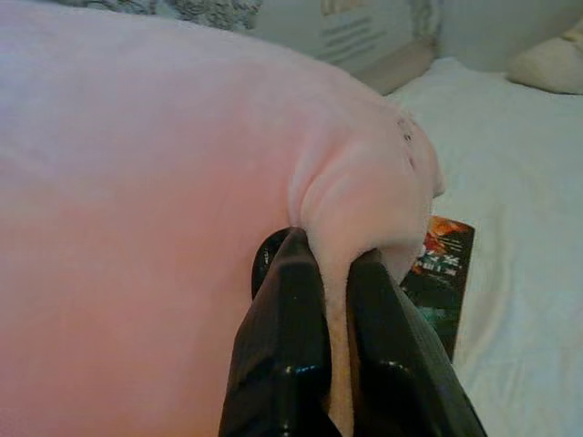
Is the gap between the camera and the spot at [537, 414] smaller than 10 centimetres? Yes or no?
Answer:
No
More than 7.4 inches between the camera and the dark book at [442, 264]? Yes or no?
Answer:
Yes
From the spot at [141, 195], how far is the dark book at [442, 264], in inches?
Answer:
14.6
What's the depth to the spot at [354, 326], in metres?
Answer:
0.062
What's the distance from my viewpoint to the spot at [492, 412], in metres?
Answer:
0.284
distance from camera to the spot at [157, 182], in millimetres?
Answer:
116
